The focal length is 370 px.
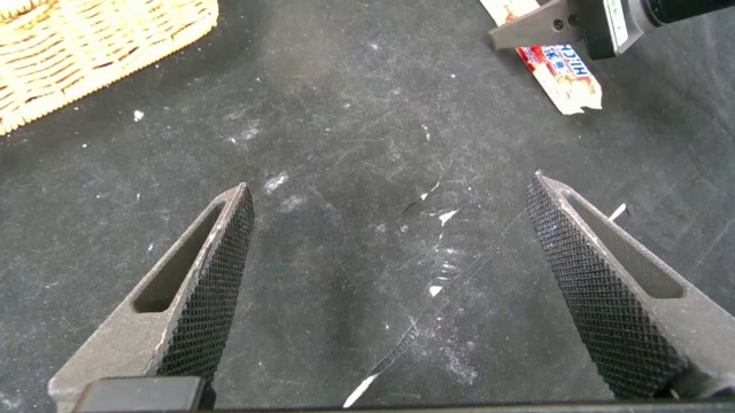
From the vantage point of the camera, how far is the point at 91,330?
0.176 meters

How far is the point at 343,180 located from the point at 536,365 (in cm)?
15.5

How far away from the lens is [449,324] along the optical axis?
21.0 centimetres

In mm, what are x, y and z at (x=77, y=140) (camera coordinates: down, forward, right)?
(-36, 204, -157)

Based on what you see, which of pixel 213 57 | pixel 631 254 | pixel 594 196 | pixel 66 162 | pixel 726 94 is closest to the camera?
pixel 631 254

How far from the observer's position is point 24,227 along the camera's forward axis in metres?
0.186

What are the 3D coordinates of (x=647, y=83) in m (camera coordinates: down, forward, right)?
(-0.102, 0.307, 0.240)

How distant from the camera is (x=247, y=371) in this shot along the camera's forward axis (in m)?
0.183

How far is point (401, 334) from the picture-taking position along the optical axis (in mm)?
203

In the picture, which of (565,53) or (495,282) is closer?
(495,282)

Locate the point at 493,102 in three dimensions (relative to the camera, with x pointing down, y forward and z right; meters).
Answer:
(-0.075, 0.270, 0.097)

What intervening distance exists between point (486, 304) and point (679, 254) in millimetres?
157

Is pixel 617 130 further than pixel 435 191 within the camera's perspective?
Yes

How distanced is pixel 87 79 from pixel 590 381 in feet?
1.098

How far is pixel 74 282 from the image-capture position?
18.2 cm

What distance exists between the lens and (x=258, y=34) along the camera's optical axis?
251 millimetres

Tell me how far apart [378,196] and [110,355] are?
6.87 inches

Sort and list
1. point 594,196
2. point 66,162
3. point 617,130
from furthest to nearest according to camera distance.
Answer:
point 617,130, point 594,196, point 66,162

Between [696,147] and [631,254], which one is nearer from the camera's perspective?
[631,254]

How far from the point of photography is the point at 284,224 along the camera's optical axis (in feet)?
0.695

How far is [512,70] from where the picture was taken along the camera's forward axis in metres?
0.284

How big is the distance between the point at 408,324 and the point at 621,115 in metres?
0.242

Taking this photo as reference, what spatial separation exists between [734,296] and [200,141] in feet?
1.207
